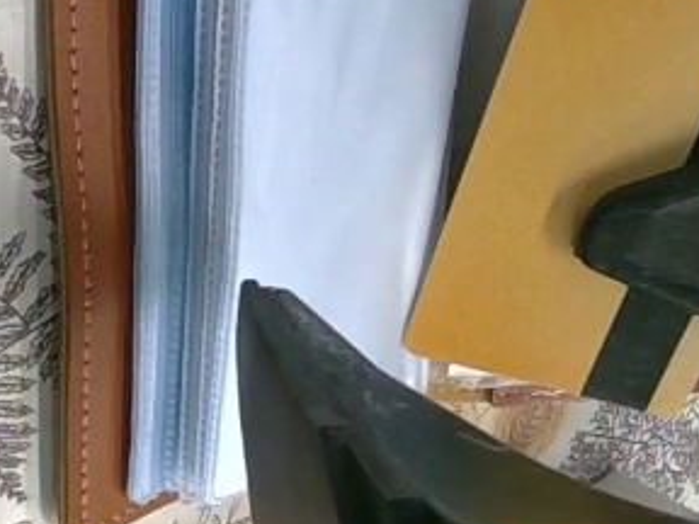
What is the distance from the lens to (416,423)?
9.7cm

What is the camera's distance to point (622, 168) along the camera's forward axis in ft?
0.626

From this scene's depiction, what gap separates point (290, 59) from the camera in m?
0.155

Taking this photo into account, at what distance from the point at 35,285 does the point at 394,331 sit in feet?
0.239

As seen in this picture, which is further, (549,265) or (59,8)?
(549,265)

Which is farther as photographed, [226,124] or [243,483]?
[243,483]

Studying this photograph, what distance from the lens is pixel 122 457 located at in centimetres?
17.1

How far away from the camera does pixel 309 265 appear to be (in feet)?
0.576

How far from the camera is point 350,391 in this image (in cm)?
10.3

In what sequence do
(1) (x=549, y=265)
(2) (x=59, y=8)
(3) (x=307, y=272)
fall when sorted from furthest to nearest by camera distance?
(1) (x=549, y=265), (3) (x=307, y=272), (2) (x=59, y=8)

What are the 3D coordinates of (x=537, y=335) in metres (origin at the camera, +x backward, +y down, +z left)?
(-0.203, 0.013, -0.033)

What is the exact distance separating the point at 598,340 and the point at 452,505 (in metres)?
0.134

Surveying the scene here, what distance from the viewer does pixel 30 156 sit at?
0.474ft

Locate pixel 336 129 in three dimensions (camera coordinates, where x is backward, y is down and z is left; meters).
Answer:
(-0.168, -0.021, 0.003)

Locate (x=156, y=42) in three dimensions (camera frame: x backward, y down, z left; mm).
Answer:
(-143, -31, 27)

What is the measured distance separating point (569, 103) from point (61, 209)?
0.088 metres

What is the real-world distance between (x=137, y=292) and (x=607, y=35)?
88mm

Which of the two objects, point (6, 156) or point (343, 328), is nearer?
point (6, 156)

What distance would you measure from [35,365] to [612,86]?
10.6 centimetres

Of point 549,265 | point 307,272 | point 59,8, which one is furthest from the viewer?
point 549,265

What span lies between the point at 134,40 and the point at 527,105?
7.2 cm

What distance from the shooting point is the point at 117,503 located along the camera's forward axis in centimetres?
17.4

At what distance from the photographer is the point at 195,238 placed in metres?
0.158
